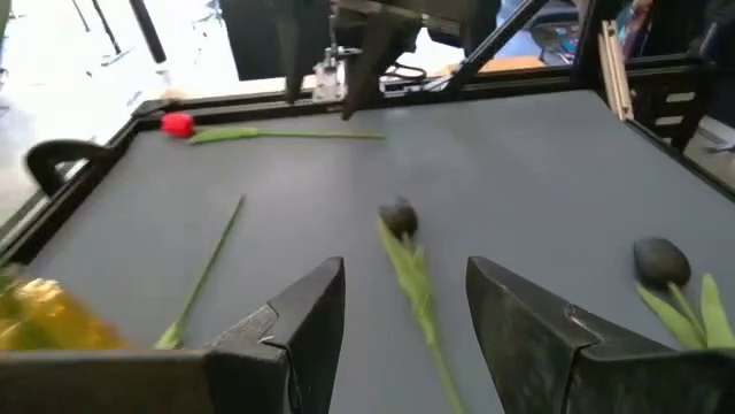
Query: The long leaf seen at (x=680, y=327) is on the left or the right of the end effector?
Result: right
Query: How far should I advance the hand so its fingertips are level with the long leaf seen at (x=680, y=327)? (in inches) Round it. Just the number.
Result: 5
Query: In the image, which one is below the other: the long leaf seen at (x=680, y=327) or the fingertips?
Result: the long leaf seen at (x=680, y=327)
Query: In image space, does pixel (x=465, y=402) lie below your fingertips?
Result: yes
